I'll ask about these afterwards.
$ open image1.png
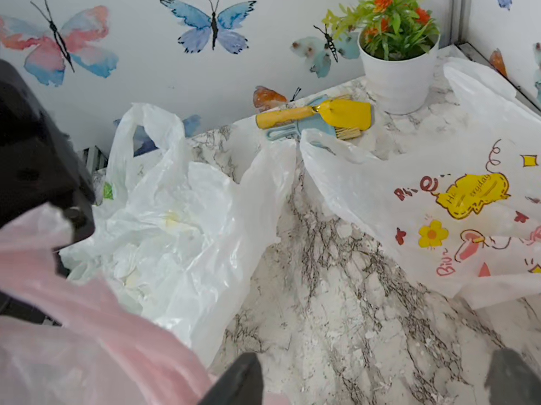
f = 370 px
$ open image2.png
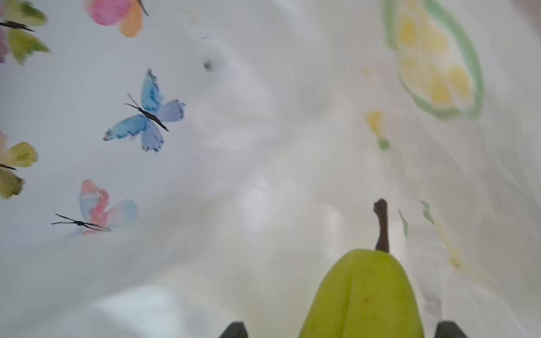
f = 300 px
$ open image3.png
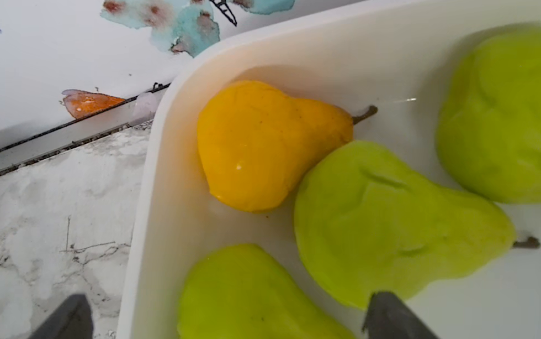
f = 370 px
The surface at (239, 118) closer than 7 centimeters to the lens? No
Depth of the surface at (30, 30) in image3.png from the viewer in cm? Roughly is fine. 24 centimeters
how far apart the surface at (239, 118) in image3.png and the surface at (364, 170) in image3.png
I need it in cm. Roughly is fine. 6 centimeters
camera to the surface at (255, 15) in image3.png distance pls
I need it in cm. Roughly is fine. 27 centimeters
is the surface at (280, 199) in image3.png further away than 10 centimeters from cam Yes
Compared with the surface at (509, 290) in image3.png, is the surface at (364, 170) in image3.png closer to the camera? Yes
